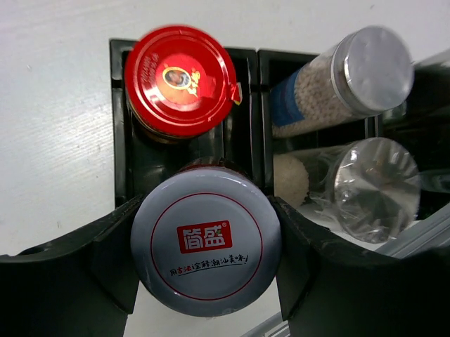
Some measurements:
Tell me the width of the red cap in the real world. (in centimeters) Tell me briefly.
About 6cm across.
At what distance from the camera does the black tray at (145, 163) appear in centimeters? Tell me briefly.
It's roughly 28cm from the lens.
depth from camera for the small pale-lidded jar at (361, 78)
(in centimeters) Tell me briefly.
Depth: 17cm.
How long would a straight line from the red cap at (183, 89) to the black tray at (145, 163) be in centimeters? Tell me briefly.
Estimated: 15cm.
